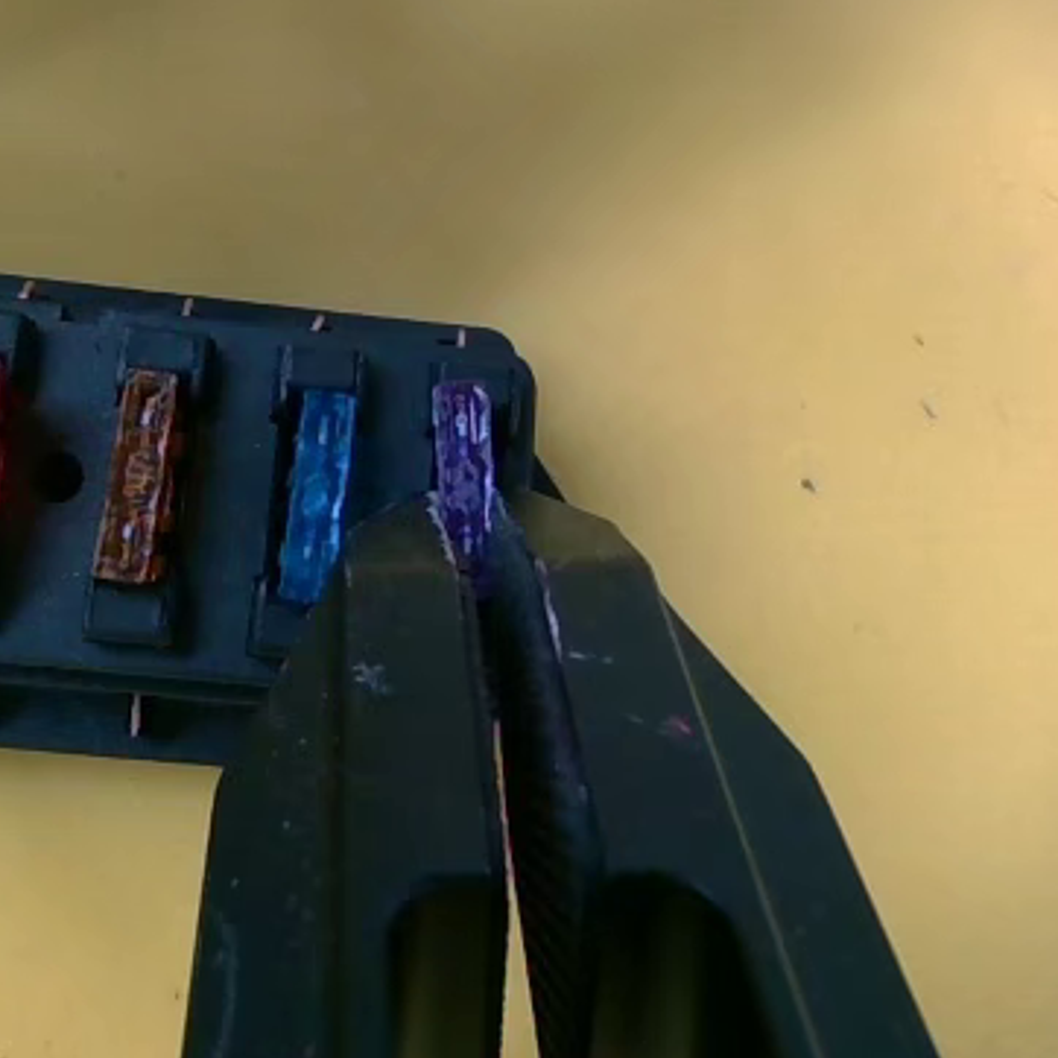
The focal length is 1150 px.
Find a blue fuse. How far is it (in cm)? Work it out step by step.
Pixel: (325, 419)
Endpoints: (302, 604), (332, 393)
Span in pixels = √((332 − 302)² + (604 − 393)²) = 213 px
Real span ≈ 2.2 cm
Distance from the camera = focal length × real span ÷ span in pixels = 1150 × 2.2 ÷ 213 = 11.9 cm
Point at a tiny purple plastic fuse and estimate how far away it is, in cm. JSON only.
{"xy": [463, 404], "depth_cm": 10.9}
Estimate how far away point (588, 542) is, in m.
0.085
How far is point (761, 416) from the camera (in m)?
0.155
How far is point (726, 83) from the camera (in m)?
0.164
